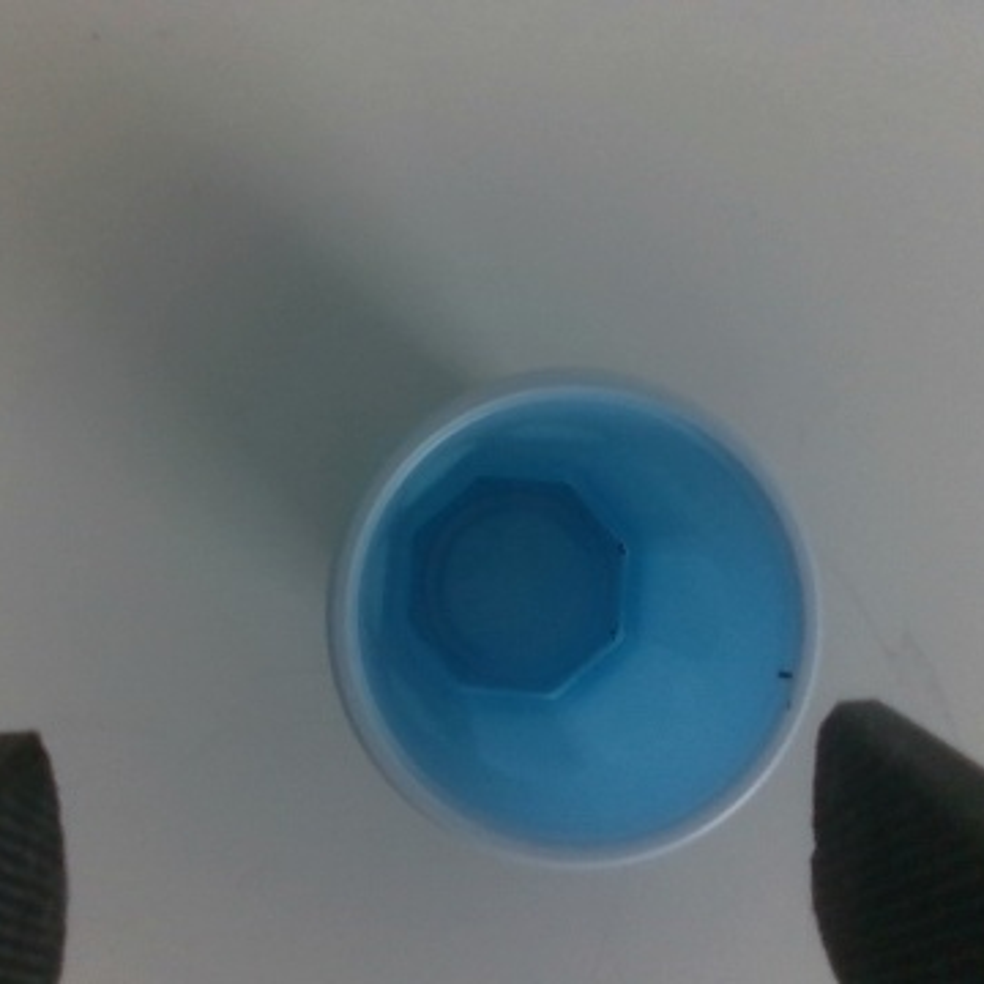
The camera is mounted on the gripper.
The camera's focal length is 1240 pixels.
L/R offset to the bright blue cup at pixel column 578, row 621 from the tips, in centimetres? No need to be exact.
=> 3 centimetres to the right to line up with the bright blue cup at pixel column 578, row 621.
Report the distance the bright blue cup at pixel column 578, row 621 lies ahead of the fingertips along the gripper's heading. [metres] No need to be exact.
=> That'd be 0.13 metres.
